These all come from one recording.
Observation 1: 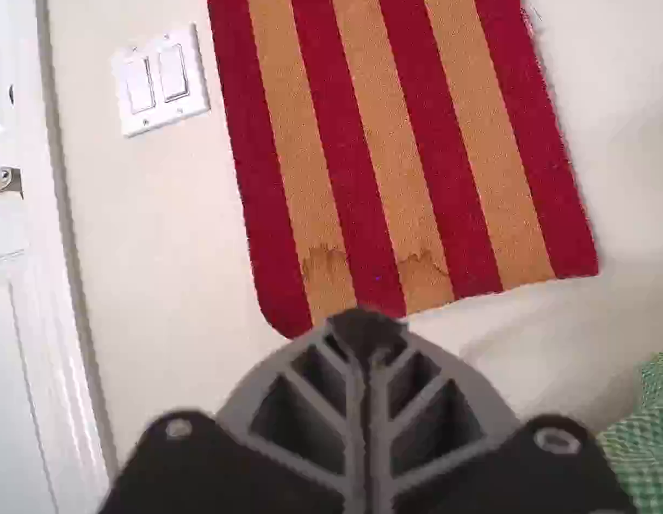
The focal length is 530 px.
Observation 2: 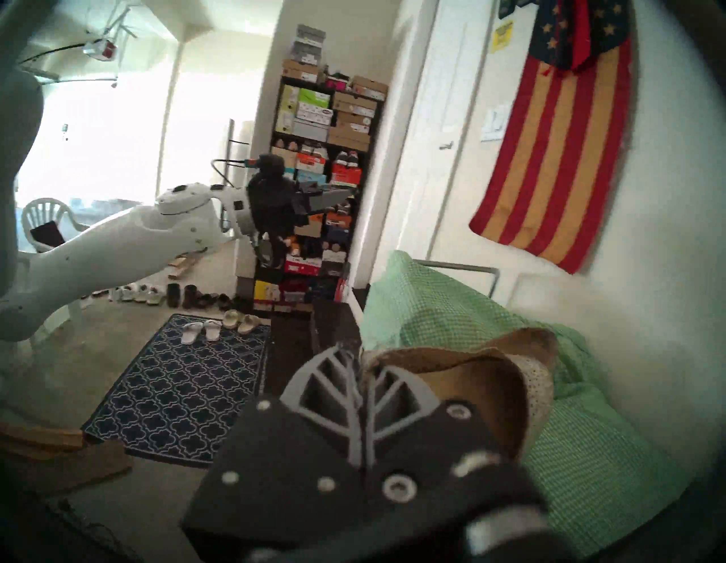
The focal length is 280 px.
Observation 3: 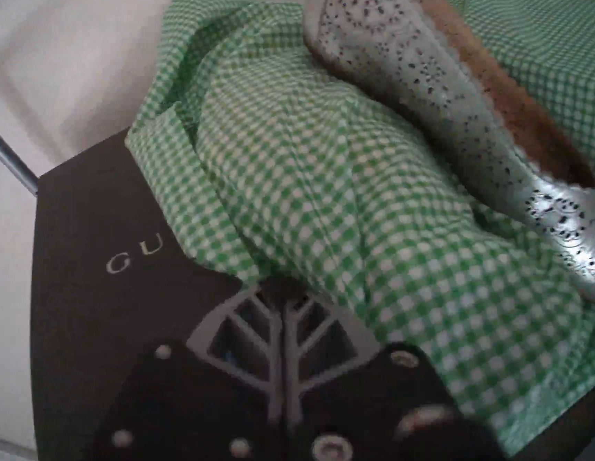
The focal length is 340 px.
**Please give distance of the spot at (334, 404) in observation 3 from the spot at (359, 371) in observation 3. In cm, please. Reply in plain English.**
Looks like 1.2 cm.

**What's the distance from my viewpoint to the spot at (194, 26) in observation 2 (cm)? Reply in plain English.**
Roughly 328.4 cm.

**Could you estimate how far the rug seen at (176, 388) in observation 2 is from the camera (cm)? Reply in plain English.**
That's 133.5 cm.

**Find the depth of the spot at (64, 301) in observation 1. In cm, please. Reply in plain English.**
64.2 cm or so.

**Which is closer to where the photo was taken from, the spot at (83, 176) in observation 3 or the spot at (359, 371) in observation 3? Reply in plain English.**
The spot at (359, 371) in observation 3 is in front.

